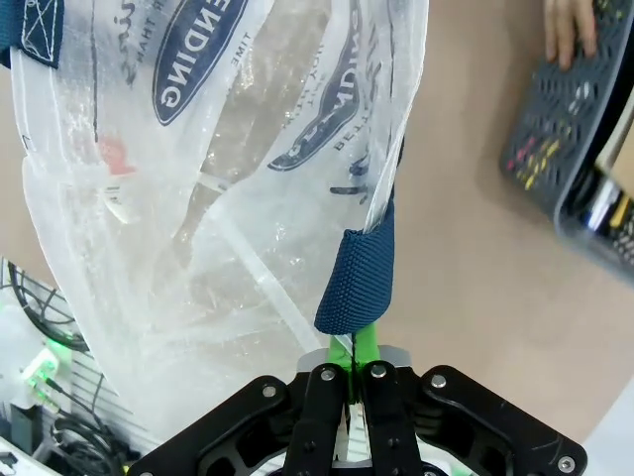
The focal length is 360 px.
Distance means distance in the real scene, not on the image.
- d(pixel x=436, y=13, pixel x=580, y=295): 35.4 centimeters
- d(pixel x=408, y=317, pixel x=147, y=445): 64.3 centimeters
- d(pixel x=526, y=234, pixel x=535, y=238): 1.4 centimeters
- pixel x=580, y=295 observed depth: 35.3 centimeters
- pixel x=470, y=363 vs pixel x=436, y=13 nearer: Pixel x=436, y=13
